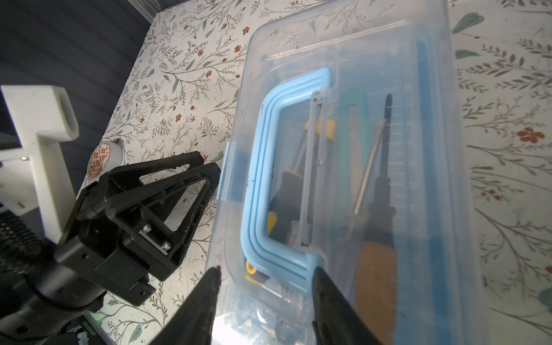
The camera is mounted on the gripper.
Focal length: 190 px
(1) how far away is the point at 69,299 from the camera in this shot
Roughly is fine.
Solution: The depth of the point at 69,299 is 13 cm.
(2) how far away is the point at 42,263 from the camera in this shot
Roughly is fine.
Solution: The depth of the point at 42,263 is 12 cm.
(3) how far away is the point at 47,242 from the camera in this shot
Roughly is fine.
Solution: The depth of the point at 47,242 is 13 cm.
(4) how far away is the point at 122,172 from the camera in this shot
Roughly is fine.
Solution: The depth of the point at 122,172 is 17 cm.
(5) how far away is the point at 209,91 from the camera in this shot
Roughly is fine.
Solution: The depth of the point at 209,91 is 38 cm.
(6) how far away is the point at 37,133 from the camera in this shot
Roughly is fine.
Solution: The depth of the point at 37,133 is 11 cm.
